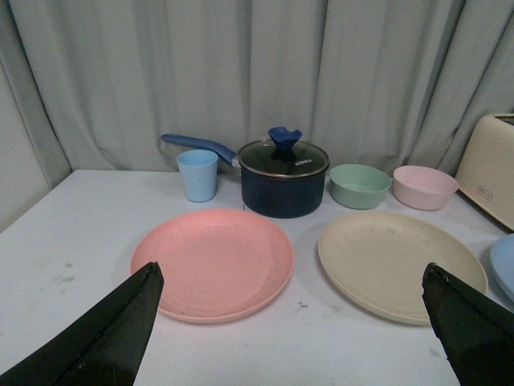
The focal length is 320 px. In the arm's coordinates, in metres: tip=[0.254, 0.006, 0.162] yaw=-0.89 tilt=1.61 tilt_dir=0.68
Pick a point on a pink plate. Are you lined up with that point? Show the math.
Pink plate: pixel (226, 260)
Going straight down, the gripper lands: below the image
Offset right in the image ≈ -0.046 m
Offset up in the image ≈ 0.302 m
Image right, in the arm's axes = (cos(yaw), sin(yaw)) = (cos(-0.89), sin(-0.89)) = (0.629, -0.777)
Image up, in the arm's axes = (-sin(yaw), cos(yaw)) = (0.777, 0.629)
Move = offset right × image right + offset up × image up = -0.046 × (0.629, -0.777) + 0.302 × (0.777, 0.629) = (0.206, 0.226) m
Target = tip + move = (0.254, 0.006) + (0.206, 0.226) = (0.460, 0.232) m
Distance to move = √(0.206² + 0.226²) = 0.306 m
Lined up (within 0.02 m)? 0.306 ≥ 0.02, so no
